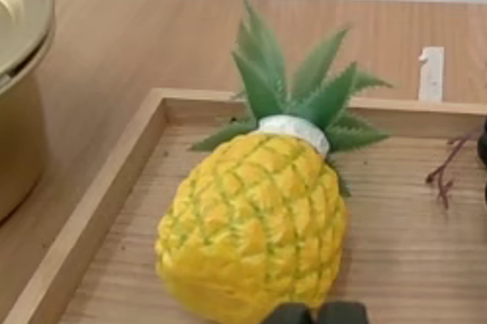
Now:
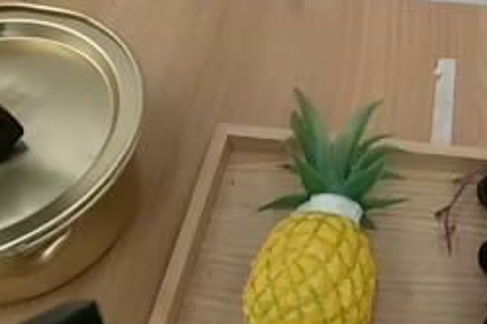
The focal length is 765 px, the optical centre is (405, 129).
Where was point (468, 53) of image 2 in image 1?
[457, 42]
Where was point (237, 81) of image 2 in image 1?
[184, 70]
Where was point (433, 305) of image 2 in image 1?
[426, 276]
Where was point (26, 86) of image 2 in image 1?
out of view
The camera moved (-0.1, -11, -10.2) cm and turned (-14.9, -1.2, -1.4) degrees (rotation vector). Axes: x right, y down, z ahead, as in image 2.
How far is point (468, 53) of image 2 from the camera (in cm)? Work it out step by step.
Same point in image 1: (457, 42)
Lens distortion: small
With the camera's turn undone = (457, 42) rotated by (14.9, 1.2, 1.4) degrees = (482, -169)
Shift in y = -169 − 53 = -222 px
Pixels from centre = -169 − 129 = -298 px
Depth = (focal length × move down − pixels from centre × move ahead) ÷ shift = (765 × (-11) − (-298) × (-10.2)) ÷ (-222) = (-8415 − 3039.6) ÷ (-222) = -11454.6 ÷ (-222) = 51.6 cm
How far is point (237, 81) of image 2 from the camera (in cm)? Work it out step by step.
Same point in image 1: (184, 70)
Lens distortion: small
With the camera's turn undone = (184, 70) rotated by (14.9, 1.2, 1.4) degrees = (193, -144)
Shift in y = -144 − 81 = -225 px
Pixels from centre = -144 − 129 = -273 px
Depth = (focal length × move down − pixels from centre × move ahead) ÷ shift = (765 × (-11) − (-273) × (-10.2)) ÷ (-225) = (-8415 − 2784.6) ÷ (-225) = -11199.6 ÷ (-225) = 49.8 cm
